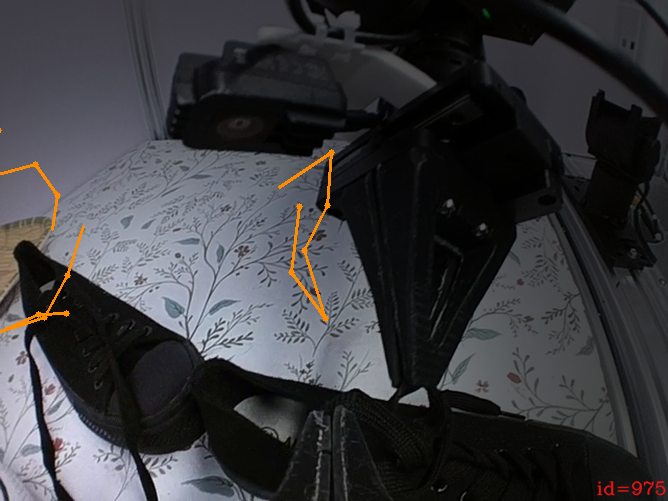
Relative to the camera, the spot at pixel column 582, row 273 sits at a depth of 30.8 centimetres.
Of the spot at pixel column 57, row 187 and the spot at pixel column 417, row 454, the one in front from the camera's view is the spot at pixel column 417, row 454.
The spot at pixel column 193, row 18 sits 53.1 centimetres from the camera.
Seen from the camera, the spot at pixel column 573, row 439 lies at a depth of 13.6 centimetres.
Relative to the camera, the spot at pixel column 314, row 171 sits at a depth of 47.3 centimetres.
